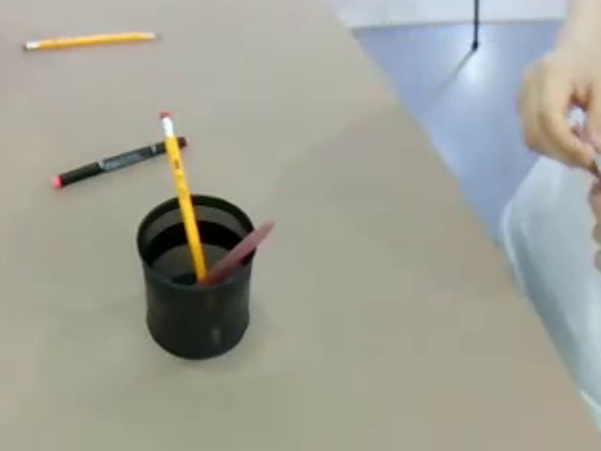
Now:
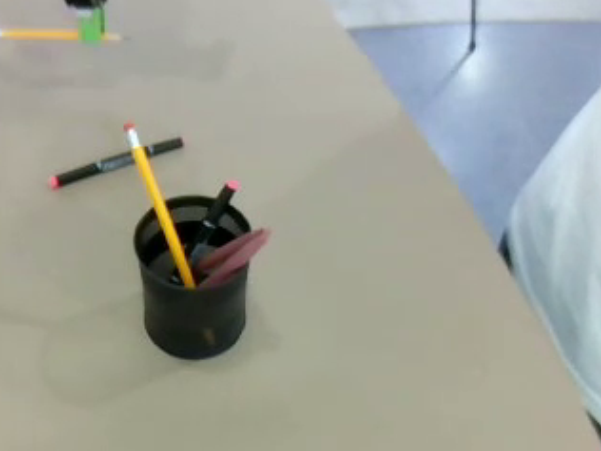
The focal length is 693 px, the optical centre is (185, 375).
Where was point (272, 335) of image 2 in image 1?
[275, 335]
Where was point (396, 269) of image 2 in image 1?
[399, 268]
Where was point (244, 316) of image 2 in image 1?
[248, 314]
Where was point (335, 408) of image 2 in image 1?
[338, 407]
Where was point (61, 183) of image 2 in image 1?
[64, 183]
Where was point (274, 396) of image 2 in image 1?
[277, 396]
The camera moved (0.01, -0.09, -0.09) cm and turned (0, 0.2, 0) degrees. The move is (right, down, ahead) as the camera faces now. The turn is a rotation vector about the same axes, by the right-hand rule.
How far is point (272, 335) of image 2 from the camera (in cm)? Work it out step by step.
Same point in image 1: (275, 335)
Lens distortion: small
Without the rotation = (275, 335) rotated by (0, -0.2, 0) degrees = (273, 335)
Disparity in x = 273 - 272 = 1 px, too small to triangulate
Depth ≈ 54.6 cm
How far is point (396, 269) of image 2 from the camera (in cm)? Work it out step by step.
Same point in image 1: (399, 268)
Lens distortion: too large to triangulate
Depth ≈ 57.5 cm
